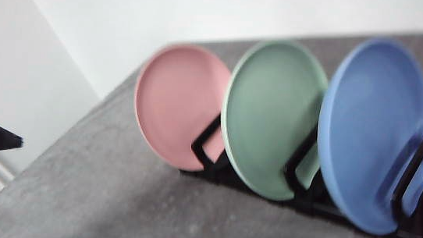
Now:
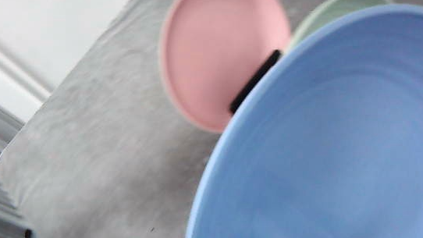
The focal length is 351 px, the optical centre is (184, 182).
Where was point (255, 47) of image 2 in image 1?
[212, 105]
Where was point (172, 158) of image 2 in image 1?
[140, 202]
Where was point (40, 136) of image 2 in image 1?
[12, 201]
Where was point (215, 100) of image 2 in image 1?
[178, 143]
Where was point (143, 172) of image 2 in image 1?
[112, 218]
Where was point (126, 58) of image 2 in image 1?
[102, 133]
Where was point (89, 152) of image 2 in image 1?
[59, 208]
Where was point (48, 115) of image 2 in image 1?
[22, 182]
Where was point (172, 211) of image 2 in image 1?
out of view
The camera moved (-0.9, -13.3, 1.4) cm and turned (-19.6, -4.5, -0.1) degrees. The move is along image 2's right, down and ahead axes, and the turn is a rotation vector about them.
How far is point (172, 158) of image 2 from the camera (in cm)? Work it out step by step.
Match in image 1: (140, 202)
Lens distortion: small
With the camera's turn undone = (140, 202) rotated by (19.6, 4.5, 0.1) degrees = (167, 79)
Shift in y = 79 - 158 = -79 px
Pixels from centre = 79 - 182 = -103 px
Depth = (focal length * move down - pixels from centre * move ahead) / shift = (351 * (-13.3) - (-103) * 1.4) / (-79) = (-4668.3 - (-144.2)) / (-79) = -4524.1 / (-79) = 57.3 cm
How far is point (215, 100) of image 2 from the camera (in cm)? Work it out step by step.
Match in image 1: (178, 143)
Lens distortion: small
With the camera's turn undone = (178, 143) rotated by (19.6, 4.5, 0.1) degrees = (207, 11)
Shift in y = 11 - 100 = -89 px
Pixels from centre = 11 - 182 = -171 px
Depth = (focal length * move down - pixels from centre * move ahead) / shift = (351 * (-13.3) - (-171) * 1.4) / (-89) = (-4668.3 - (-239.4)) / (-89) = -4428.9 / (-89) = 49.8 cm
